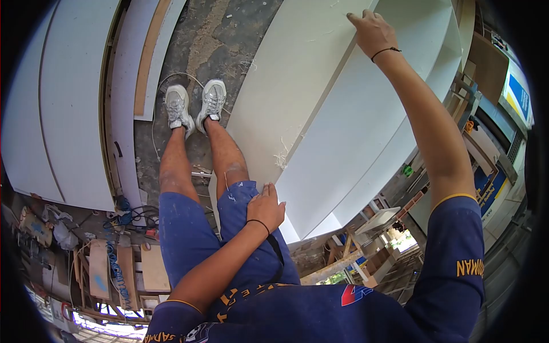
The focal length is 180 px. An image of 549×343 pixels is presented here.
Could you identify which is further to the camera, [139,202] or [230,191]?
[139,202]

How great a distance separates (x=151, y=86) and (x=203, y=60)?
251 mm

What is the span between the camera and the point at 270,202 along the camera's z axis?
0.426 meters

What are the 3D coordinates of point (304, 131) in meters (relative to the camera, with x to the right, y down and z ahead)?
(0.085, -0.091, 0.414)

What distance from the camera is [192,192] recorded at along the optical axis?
0.433 meters

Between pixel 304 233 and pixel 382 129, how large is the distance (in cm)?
74.8

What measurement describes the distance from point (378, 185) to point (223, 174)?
1.118m

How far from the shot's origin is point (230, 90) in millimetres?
758

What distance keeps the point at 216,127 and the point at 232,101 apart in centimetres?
20.3

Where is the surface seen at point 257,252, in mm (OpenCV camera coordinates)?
(-29, 202, 398)

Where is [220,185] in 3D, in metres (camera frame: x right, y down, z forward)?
(-0.147, 0.049, 0.513)

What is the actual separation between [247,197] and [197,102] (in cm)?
53.8

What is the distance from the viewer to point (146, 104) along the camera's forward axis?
1.977 feet

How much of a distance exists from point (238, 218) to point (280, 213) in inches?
4.25

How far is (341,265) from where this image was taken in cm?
268.1

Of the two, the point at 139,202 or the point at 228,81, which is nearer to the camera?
the point at 228,81

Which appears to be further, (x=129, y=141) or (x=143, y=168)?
(x=143, y=168)

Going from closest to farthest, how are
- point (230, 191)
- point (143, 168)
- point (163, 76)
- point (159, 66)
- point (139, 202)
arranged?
1. point (230, 191)
2. point (159, 66)
3. point (163, 76)
4. point (143, 168)
5. point (139, 202)

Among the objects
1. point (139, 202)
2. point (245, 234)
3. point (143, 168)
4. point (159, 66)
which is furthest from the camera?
point (139, 202)

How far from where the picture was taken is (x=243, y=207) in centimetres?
43.6

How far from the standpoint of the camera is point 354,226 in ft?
12.368

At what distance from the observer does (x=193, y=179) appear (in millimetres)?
1028

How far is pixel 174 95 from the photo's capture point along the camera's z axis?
59.8 cm
